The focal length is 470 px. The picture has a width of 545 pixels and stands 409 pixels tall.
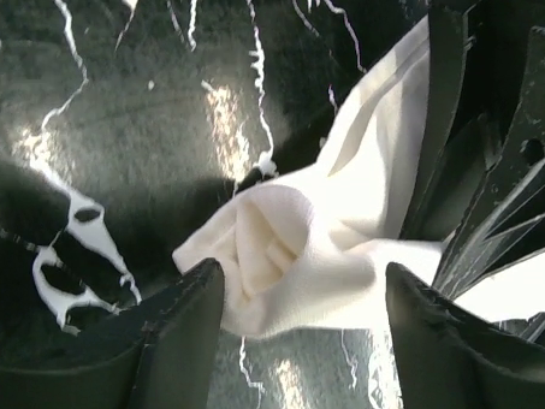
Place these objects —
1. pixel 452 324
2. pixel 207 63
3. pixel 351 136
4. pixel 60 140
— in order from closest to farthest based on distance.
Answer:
pixel 452 324
pixel 60 140
pixel 207 63
pixel 351 136

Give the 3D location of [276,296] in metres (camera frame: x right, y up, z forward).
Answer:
(0.001, -0.032, 0.162)

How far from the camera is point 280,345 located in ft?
0.637

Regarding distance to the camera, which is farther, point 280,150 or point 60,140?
point 280,150

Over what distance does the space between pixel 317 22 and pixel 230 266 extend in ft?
0.331

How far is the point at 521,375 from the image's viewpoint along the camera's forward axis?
0.058m

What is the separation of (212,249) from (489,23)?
13.3cm

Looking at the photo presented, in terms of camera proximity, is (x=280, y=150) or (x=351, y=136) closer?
(x=280, y=150)

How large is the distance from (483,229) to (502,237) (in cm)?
2.0

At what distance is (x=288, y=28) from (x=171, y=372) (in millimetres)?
132

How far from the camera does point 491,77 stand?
0.606 ft

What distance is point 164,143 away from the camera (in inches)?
6.03

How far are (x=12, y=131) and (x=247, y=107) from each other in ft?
0.243

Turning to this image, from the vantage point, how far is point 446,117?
18.6 centimetres

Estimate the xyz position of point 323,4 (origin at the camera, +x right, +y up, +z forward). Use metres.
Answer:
(0.020, 0.079, 0.186)

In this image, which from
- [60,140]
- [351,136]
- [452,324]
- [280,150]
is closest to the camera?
[452,324]

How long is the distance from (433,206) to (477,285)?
5.0 centimetres

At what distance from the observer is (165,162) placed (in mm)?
154

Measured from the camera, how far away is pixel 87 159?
14.0 cm

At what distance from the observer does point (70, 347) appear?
0.269ft

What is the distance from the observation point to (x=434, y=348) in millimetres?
90

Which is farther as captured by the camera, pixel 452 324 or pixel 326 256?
pixel 326 256

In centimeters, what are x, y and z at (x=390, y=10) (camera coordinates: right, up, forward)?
(5.4, 8.9, 21.1)
